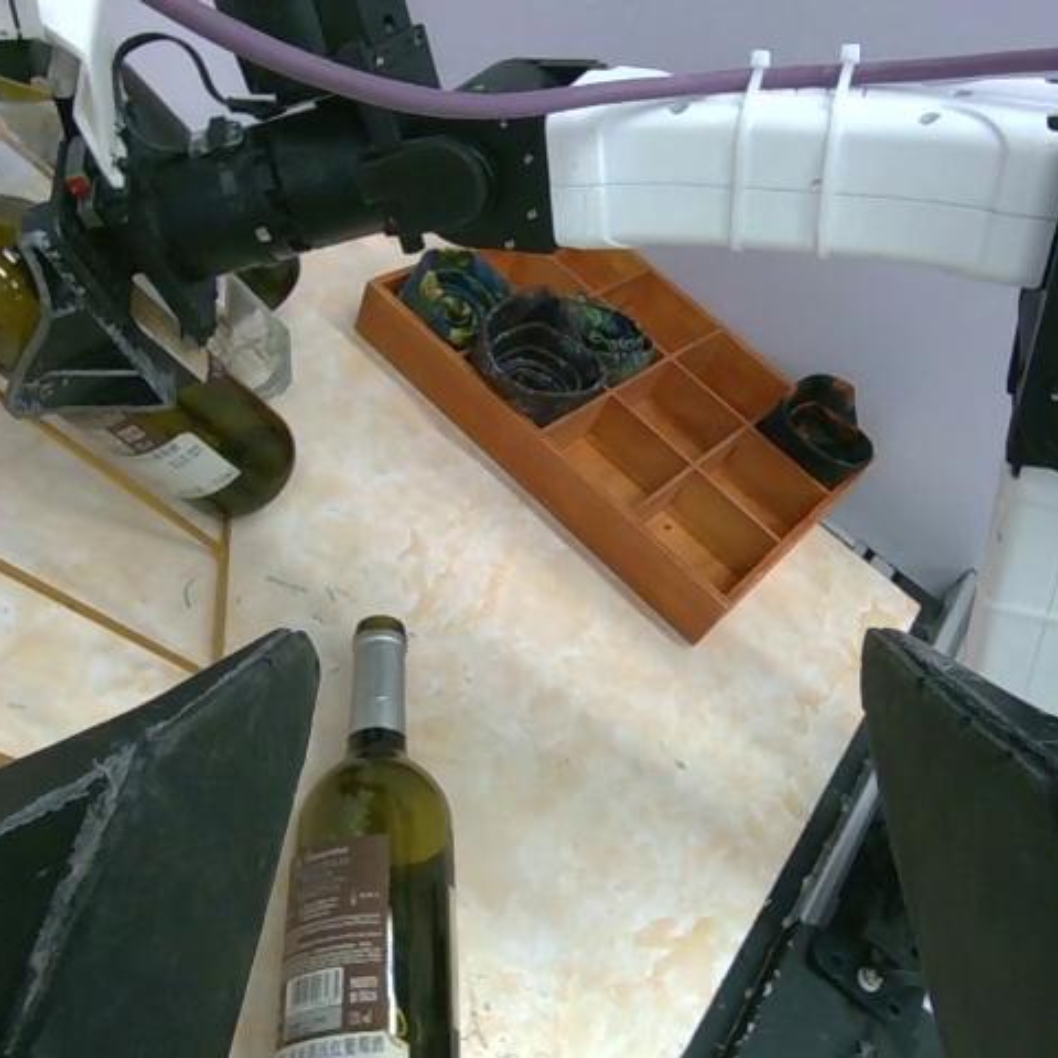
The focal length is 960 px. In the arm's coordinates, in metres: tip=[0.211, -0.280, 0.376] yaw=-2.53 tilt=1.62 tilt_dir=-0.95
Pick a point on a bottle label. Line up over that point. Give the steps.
Bottle label: at (338, 990)
Going straight down, the gripper lands: below the picture
Offset right in the picture: about 0.006 m
Offset up in the picture: about 0.035 m
Picture right, in the arm's axes = (cos(yaw), sin(yaw)) = (cos(-2.53), sin(-2.53)) = (-0.819, -0.574)
Picture up, in the arm's axes = (-sin(yaw), cos(yaw)) = (0.574, -0.819)
Move = offset right * picture right + offset up * picture up = 0.006 * (-0.819, -0.574) + 0.035 * (0.574, -0.819) = (0.015, -0.032) m
Target = tip + move = (0.211, -0.280) + (0.015, -0.032) = (0.226, -0.312) m
Distance to move = sqrt(0.015^2 + (-0.032)^2) = 0.035 m
Already lined up (within 0.02 m)? 0.035 >= 0.02, so no
